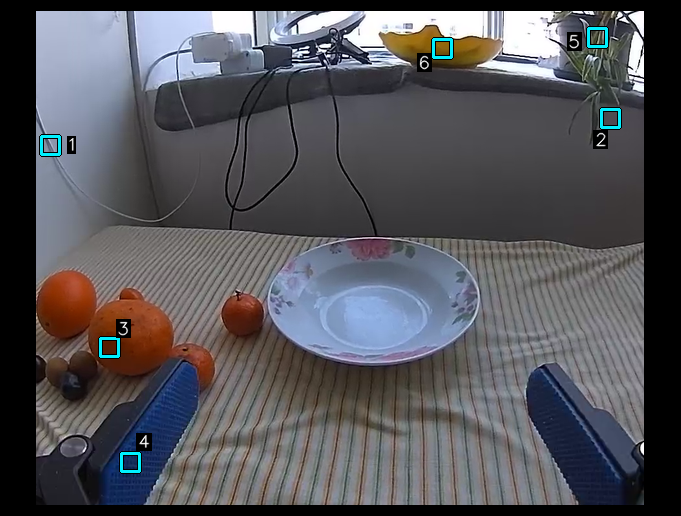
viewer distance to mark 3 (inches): 10.6
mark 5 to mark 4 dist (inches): 23.4
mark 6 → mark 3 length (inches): 20.8
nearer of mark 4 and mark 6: mark 4
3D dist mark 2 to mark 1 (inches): 32.1
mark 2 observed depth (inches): 18.5
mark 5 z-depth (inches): 15.0
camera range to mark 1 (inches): 17.1
